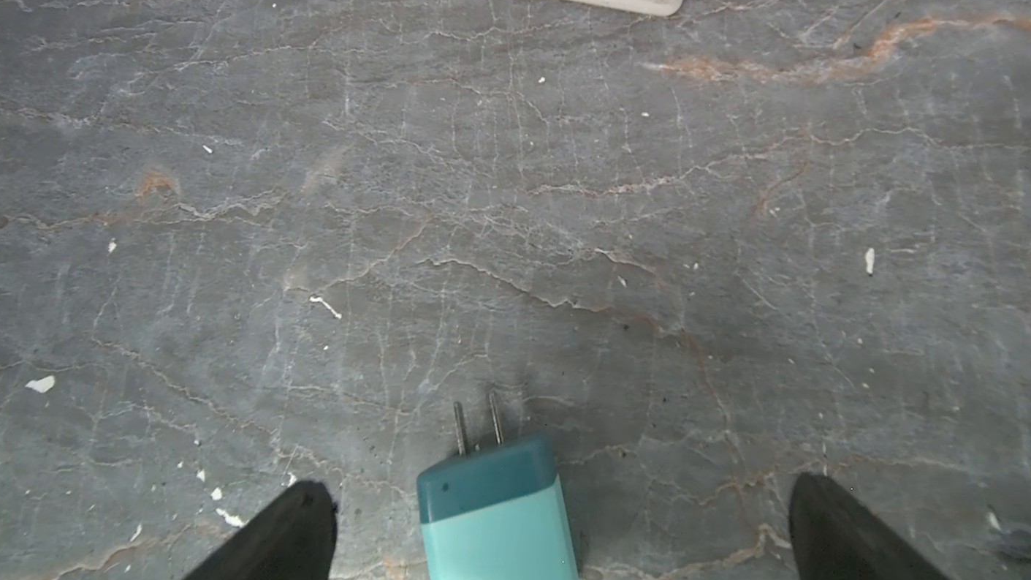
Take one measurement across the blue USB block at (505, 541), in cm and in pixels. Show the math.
Actual span ≈ 4.2 cm
Edges: (427, 557), (569, 529)
Span in the image = √((569 − 427)² + (557 − 529)²) = 145 px
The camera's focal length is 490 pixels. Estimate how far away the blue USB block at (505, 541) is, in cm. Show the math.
Depth = focal length × actual span / span in the image = 490 × 4.2 / 145 = 14.2 cm
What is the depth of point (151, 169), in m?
0.22
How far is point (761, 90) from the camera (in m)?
0.20
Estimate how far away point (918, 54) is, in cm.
20.0
